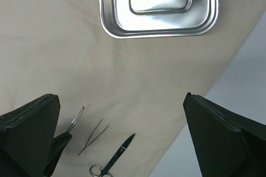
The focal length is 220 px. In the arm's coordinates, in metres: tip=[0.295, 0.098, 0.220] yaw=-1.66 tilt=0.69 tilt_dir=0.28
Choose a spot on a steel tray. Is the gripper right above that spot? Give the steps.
Steel tray: at (157, 32)
Where the gripper would land: (158, 50)
Offset right in the picture ≈ -0.003 m
Offset up in the picture ≈ 0.028 m
Picture right, in the arm's axes = (cos(yaw), sin(yaw)) = (cos(-1.66), sin(-1.66)) = (-0.089, -0.996)
Picture up, in the arm's axes = (-sin(yaw), cos(yaw)) = (0.996, -0.089)
Move = offset right × picture right + offset up × picture up = -0.003 × (-0.089, -0.996) + 0.028 × (0.996, -0.089) = (0.028, 0.000) m
New position = tip + move = (0.295, 0.098) + (0.028, 0.000) = (0.323, 0.098) m
Distance to move = √(0.028² + 0.000²) = 0.028 m
Lined up (within 0.02 m)? 0.028 ≥ 0.02, so no
